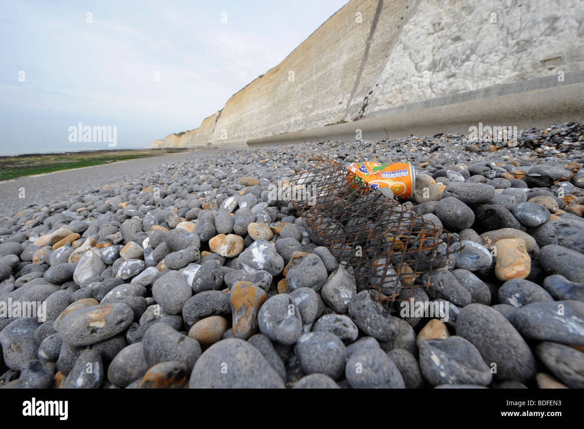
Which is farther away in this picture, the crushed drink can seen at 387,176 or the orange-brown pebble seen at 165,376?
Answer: The crushed drink can.
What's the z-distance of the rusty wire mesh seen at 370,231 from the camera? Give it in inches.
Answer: 12.3 inches.
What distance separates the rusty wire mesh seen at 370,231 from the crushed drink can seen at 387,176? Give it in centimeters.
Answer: 16.7 centimeters.
